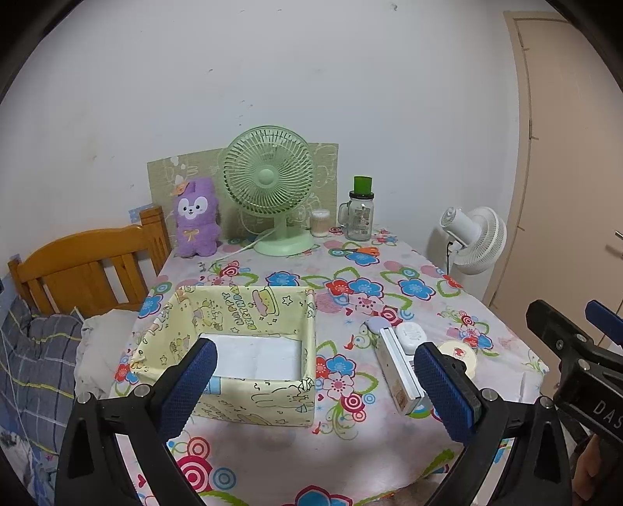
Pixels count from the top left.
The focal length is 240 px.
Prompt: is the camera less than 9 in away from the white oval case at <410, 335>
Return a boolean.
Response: False

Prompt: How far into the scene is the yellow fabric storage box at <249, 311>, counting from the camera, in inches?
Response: About 12.8 in.

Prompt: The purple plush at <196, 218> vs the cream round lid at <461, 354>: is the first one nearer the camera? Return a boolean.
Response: False

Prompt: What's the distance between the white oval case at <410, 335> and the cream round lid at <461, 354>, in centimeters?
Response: About 10.6 cm.

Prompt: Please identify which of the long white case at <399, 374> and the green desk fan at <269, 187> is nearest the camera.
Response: The long white case.

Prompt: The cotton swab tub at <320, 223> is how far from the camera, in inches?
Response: About 27.9 in.

